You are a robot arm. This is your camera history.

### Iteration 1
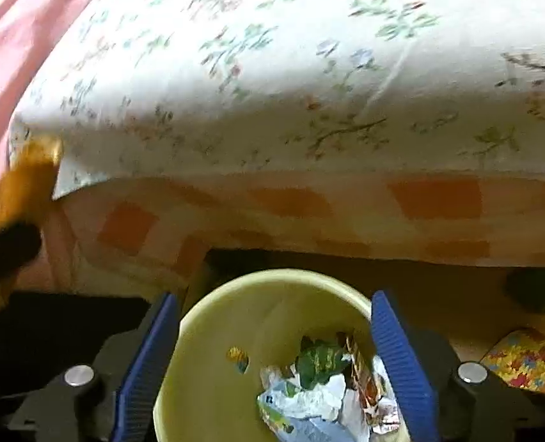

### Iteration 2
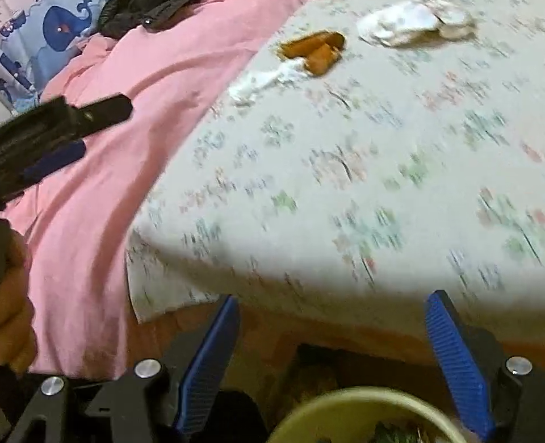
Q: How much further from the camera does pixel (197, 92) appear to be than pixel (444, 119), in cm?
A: Pixel (197, 92) sits 21.0 centimeters further back.
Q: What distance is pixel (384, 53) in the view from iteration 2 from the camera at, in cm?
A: I'd estimate 30.2 centimeters.
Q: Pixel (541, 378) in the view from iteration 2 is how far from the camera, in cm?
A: Maybe 5.7 centimeters.
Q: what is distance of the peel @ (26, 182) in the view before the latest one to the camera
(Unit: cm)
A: It's roughly 11.5 centimeters from the lens.
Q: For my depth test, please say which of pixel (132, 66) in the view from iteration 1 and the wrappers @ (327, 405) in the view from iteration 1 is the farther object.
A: The wrappers @ (327, 405) in the view from iteration 1 is further.
